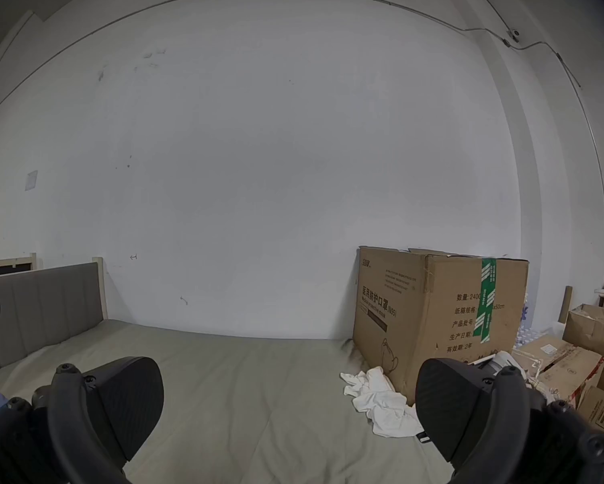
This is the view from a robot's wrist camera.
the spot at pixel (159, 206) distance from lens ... 108.4 centimetres.
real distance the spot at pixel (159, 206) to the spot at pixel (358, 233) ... 108.1 centimetres.
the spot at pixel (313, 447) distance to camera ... 41.2 centimetres.
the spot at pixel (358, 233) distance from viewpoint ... 116.9 centimetres.
